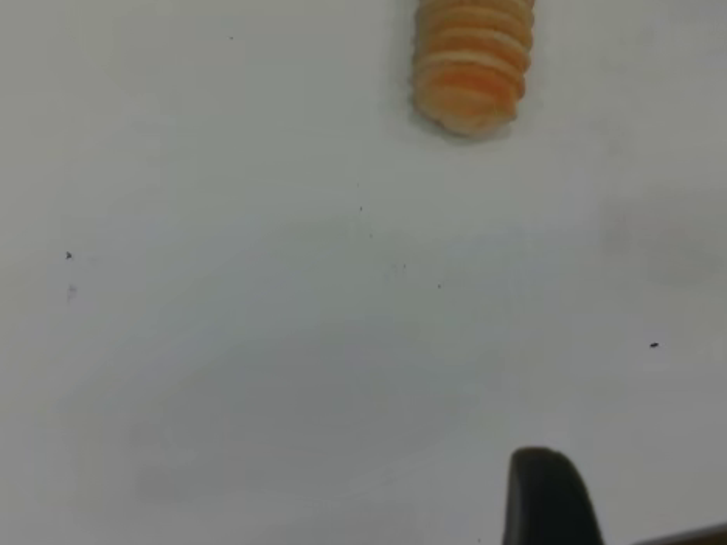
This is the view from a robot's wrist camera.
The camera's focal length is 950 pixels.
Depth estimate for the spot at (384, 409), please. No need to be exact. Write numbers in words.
eighteen inches

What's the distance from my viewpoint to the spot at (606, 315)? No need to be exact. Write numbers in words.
nineteen inches

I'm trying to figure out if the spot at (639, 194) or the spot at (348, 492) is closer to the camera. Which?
the spot at (348, 492)

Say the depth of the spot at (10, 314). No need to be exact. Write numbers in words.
nineteen inches

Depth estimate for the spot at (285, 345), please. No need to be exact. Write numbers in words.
eighteen inches

